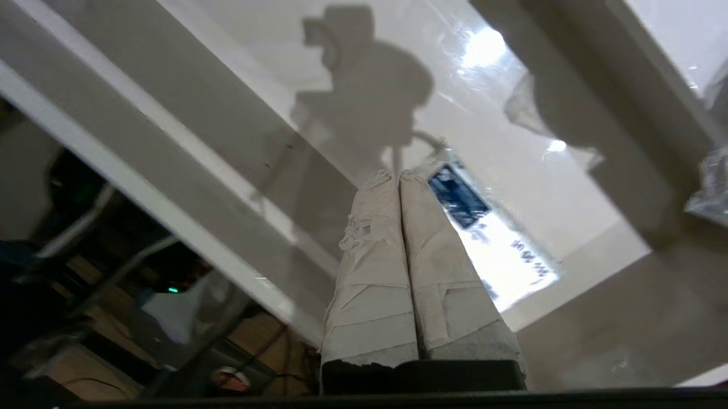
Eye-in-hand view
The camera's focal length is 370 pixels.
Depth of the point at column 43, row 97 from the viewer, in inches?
Somewhere near 8.6 in.

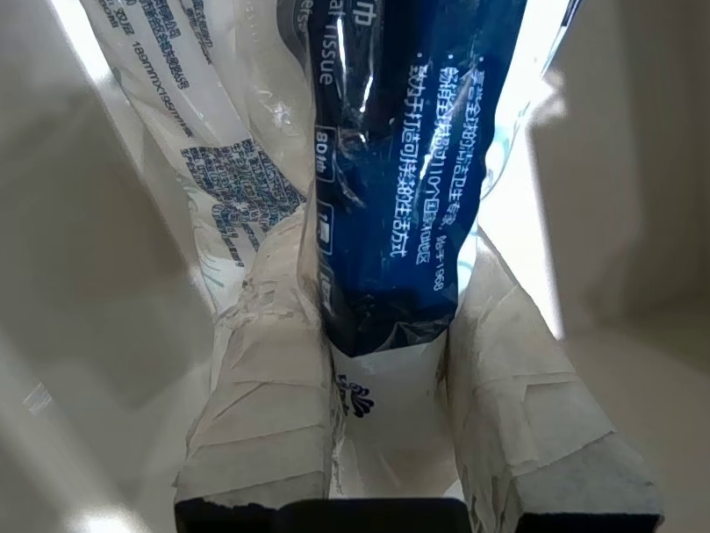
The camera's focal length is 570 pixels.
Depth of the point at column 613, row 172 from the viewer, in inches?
Somewhere near 11.8 in.

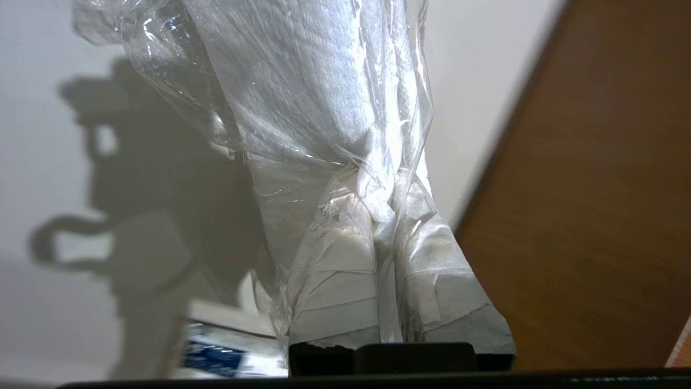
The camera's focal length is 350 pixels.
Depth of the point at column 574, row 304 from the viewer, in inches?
Somewhere near 7.8 in.

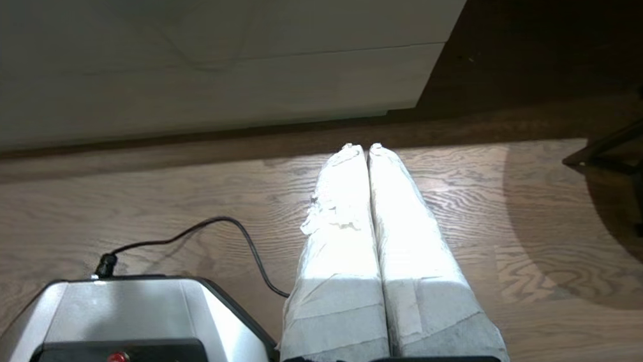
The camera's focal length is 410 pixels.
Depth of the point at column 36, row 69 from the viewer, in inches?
Somewhere near 23.6 in.

